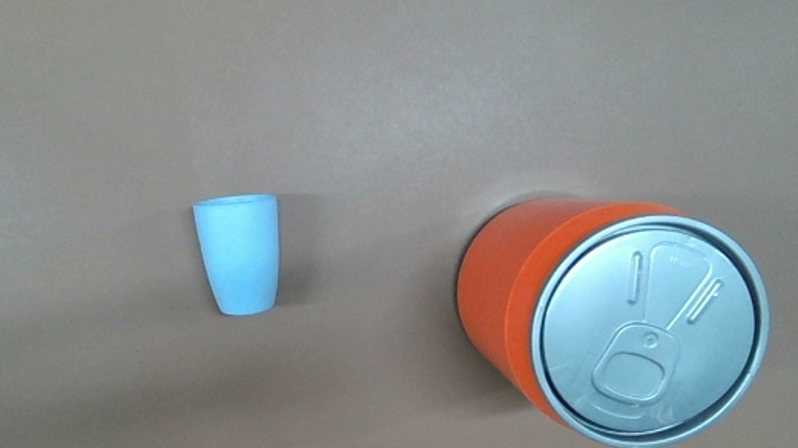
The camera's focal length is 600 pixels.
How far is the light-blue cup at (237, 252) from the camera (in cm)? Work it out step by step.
Real size ~ 11.0 cm
Edge pixels: (234, 195), (241, 315)
Size in the image = sqrt((241 - 234)**2 + (315 - 195)**2) = 120 px
Distance = focal length * real size / size in the image = 600 * 11.0 / 120 = 55.0 cm
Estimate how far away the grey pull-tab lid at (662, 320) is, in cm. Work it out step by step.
Real size ~ 16.6 cm
Edge pixels: (553, 403), (748, 257)
Size in the image = sqrt((748 - 553)**2 + (403 - 257)**2) = 244 px
Distance = focal length * real size / size in the image = 600 * 16.6 / 244 = 40.8 cm
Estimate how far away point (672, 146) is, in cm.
55.9
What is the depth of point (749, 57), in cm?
54.4
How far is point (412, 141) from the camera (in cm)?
55.7
